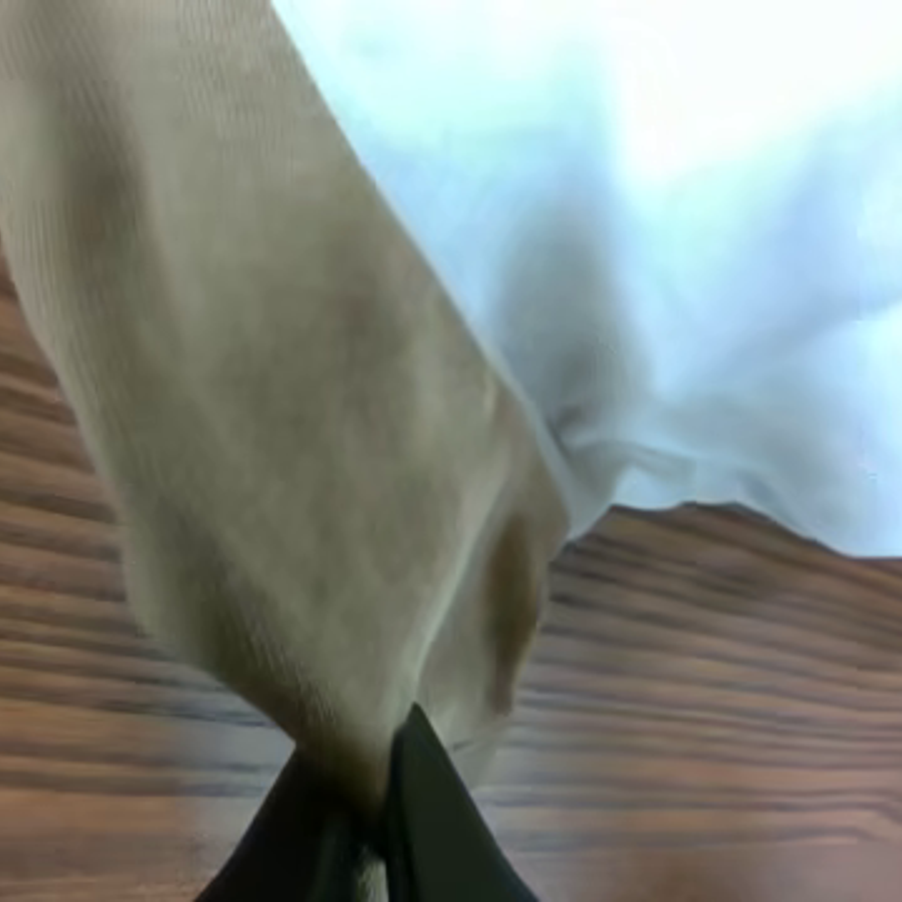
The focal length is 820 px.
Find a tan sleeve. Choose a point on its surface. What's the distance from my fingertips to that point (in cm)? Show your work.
Where the fingertips would meet: pixel (370, 740), depth ≈ 9.5 cm
Tan sleeve: pixel (301, 414), depth ≈ 12.7 cm
Ahead = object depth - fingertip depth = 12.7 - 9.5 = 3.2 cm
Right of the fingertips ≈ -1.1 cm
Down from the fingertips ≈ -4.0 cm
Straight-line distance = √(ahead² + right² + down²) = √(3.2² + (-1.1)² + (-4.0)²) = 5.2 cm
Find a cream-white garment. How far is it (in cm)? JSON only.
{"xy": [790, 221], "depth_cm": 14.5}
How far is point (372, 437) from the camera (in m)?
0.131
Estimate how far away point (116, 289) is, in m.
0.109
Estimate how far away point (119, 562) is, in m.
0.137
